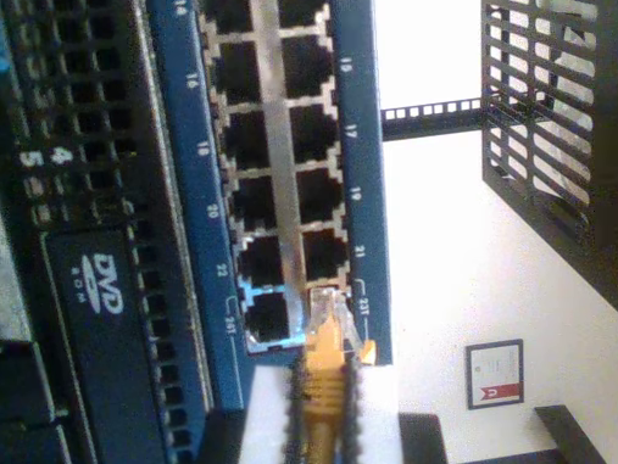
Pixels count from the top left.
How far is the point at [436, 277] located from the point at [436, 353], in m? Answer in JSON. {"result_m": 0.59}
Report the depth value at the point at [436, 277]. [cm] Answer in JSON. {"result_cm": 422}
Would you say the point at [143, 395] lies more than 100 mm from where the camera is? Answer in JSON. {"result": true}
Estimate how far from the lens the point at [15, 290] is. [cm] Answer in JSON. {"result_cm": 15}
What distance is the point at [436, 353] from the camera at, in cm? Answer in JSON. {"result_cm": 454}
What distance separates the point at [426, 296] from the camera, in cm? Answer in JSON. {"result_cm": 428}
